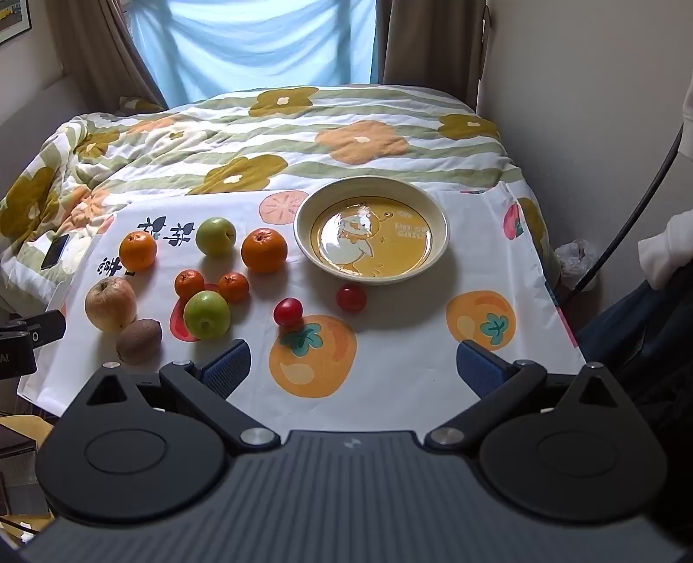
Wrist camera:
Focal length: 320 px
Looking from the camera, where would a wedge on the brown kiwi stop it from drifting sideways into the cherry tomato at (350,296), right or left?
Right
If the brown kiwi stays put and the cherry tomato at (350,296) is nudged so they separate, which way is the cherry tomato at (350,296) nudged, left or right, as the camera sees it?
Right
